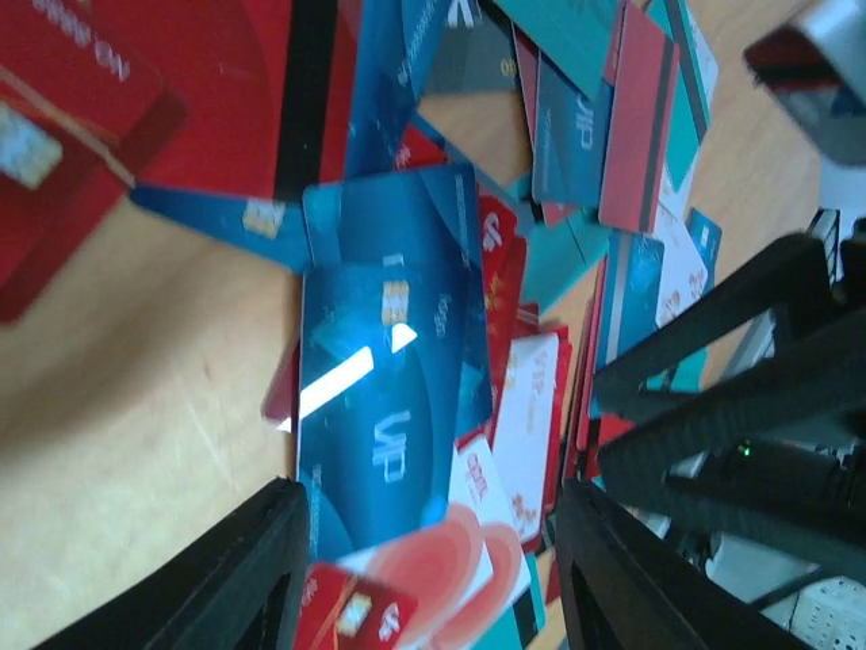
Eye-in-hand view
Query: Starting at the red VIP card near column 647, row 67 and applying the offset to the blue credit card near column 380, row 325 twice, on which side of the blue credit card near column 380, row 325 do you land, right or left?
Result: Left
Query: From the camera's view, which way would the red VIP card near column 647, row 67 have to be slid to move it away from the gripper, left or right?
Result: Right
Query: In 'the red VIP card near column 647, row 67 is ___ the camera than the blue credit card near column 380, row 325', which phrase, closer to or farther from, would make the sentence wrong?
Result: Closer to
